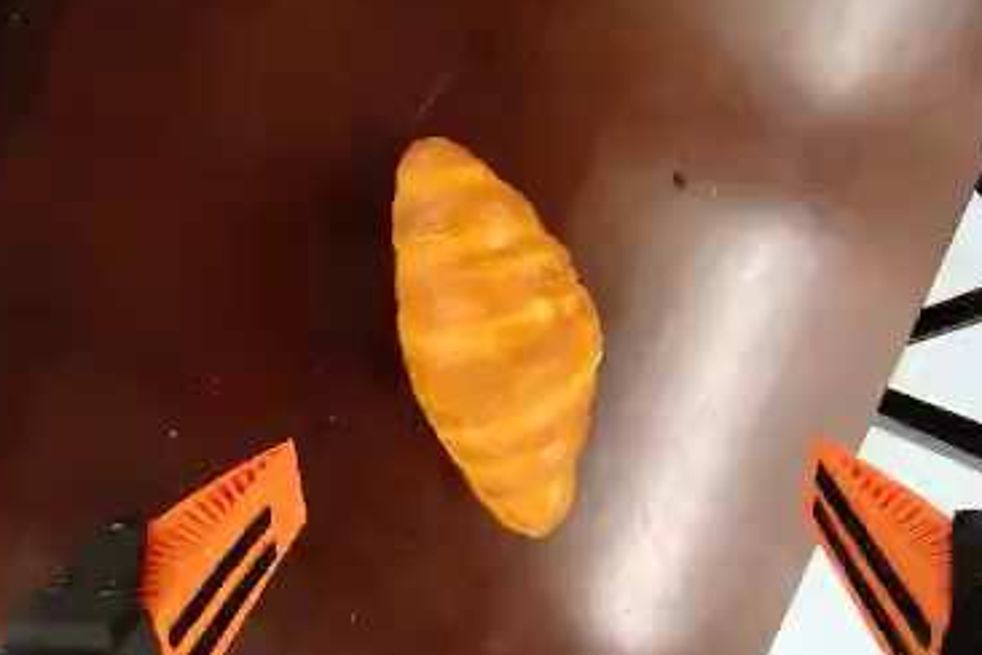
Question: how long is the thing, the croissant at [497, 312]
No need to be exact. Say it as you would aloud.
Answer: thirteen centimetres

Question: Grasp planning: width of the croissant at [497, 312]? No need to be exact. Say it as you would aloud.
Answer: seven centimetres

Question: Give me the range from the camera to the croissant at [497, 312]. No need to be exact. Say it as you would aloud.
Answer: twenty centimetres

